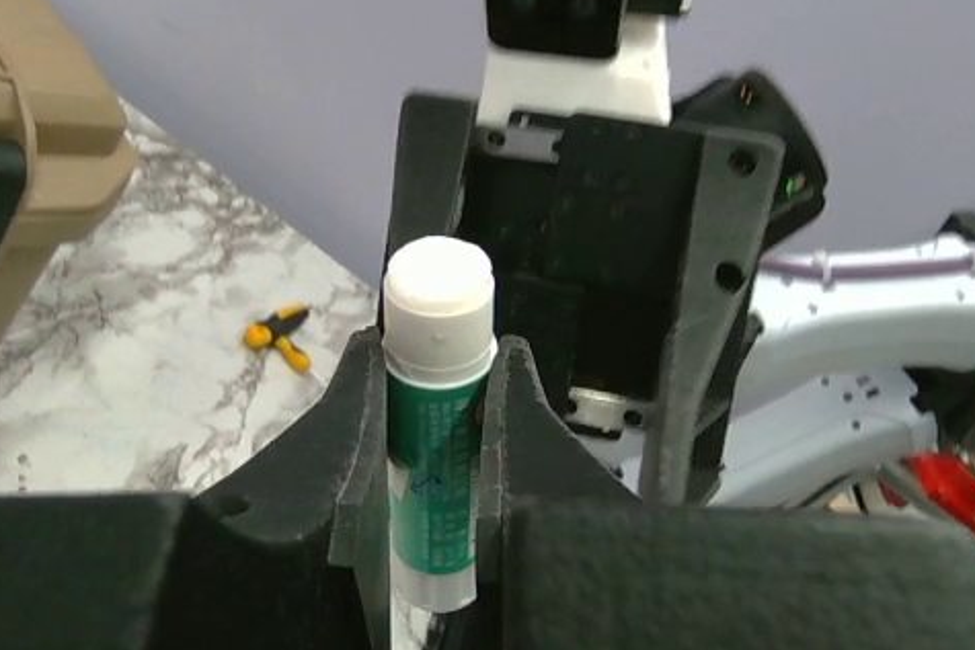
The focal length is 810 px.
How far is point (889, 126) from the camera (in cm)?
69.6
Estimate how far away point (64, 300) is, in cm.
56.1
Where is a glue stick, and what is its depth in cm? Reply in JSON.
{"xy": [440, 290], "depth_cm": 12.2}
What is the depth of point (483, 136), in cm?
24.6
